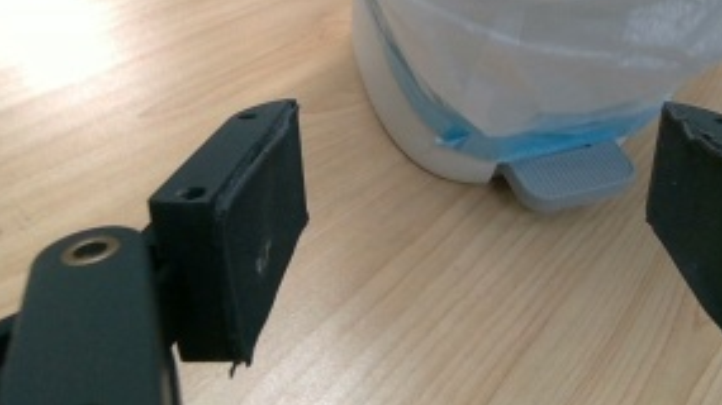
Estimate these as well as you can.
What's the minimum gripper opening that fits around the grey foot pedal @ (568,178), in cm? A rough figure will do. 3
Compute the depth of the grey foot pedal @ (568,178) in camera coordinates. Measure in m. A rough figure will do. 0.28
